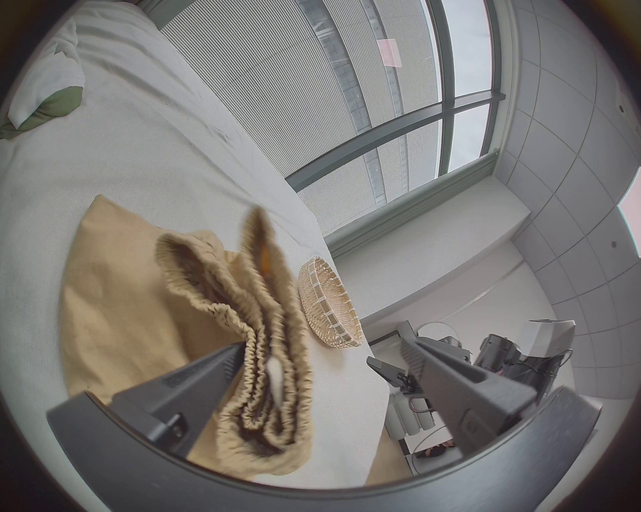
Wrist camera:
I'd like the distance from the camera to point (359,129).
Answer: 3.7 ft
Find the real distance, not the image one, between point (355,298) and point (226,215).
Answer: 5.8 ft
From where the camera is, is point (446,323) the more distant one compared to point (190,124)? True or false?
Answer: True
If I'm looking through this camera, how far away is point (378,315)?
Answer: 6.3 ft
